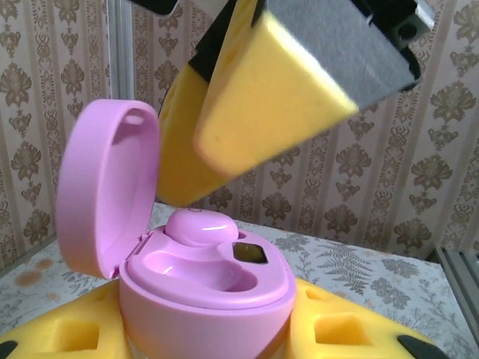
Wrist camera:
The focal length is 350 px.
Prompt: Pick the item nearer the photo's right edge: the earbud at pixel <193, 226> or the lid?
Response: the earbud

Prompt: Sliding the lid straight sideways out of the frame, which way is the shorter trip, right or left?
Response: left

